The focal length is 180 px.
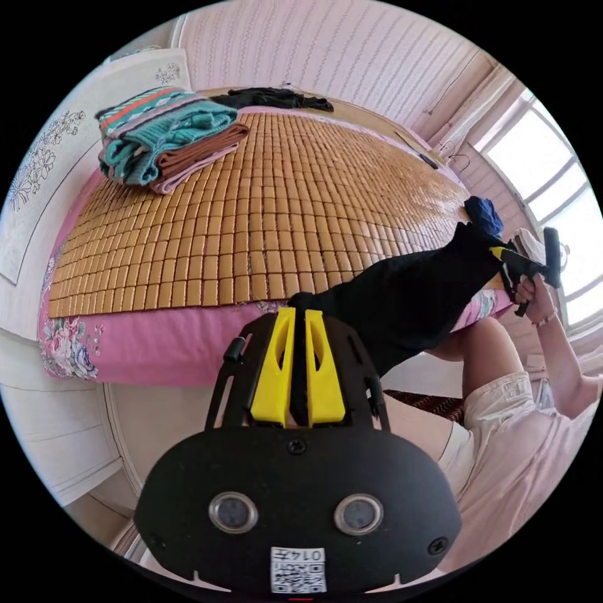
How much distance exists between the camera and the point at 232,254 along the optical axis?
291mm

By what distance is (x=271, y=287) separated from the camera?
287mm

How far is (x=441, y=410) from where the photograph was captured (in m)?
0.385

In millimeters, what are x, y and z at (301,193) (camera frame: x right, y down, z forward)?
(-4, -267, 367)

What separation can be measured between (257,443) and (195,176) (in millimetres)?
532

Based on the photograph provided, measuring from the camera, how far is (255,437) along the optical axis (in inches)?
1.90

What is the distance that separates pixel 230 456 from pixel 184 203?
439 millimetres

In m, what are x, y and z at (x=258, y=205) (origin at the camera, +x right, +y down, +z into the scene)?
(-0.093, -0.213, 0.326)

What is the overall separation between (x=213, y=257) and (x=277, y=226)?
0.136m

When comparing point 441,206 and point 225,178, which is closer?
point 225,178

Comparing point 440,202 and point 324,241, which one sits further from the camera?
point 440,202

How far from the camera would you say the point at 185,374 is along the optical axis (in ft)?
0.784

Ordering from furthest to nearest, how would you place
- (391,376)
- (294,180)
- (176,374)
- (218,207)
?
(391,376) > (294,180) > (218,207) > (176,374)

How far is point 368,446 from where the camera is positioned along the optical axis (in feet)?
0.148

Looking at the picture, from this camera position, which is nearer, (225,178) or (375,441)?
(375,441)

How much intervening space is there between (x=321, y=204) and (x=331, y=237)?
0.094 metres

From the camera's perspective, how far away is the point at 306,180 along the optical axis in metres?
0.393

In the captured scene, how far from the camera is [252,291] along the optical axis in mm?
279

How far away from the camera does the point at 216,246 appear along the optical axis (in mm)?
286

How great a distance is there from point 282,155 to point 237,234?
0.335 m

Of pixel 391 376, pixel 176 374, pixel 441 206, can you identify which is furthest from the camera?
pixel 391 376

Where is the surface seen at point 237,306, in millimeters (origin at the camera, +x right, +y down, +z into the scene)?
(-105, -2, 270)

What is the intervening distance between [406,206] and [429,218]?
131 mm
